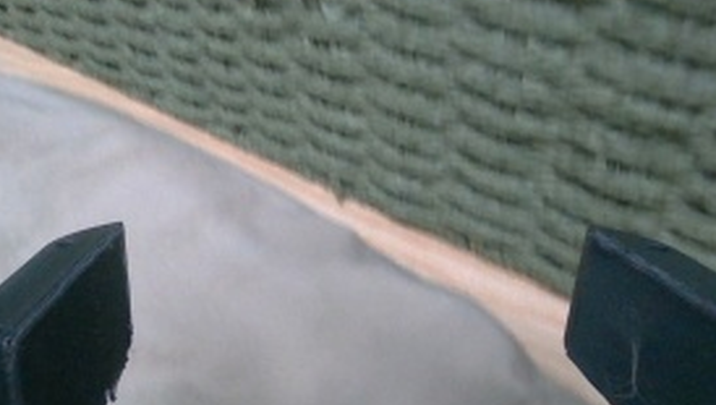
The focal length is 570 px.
Input: How far is the garment located at column 288, row 377 from where the picture was taken in centimeters? Round it.
Output: 16 cm.
Input: Which object, the basket wall located at column 523, row 87 or the spot at column 487, row 267, has more distance to the camera?
Output: The spot at column 487, row 267.
Input: how about the spot at column 487, row 56, is it farther than 20 cm from the camera
Output: No.
Input: distance the basket wall located at column 523, row 87 and the garment located at column 288, row 377
In centimeters, please. Round it.
Output: 10 cm.
Input: What's the camera depth reading for the spot at column 228, row 32 in centimeters? Round it.
Output: 18 cm.
Input: Distance of the spot at column 197, row 74 from the lens in centimeters? Round it.
Output: 21 cm.
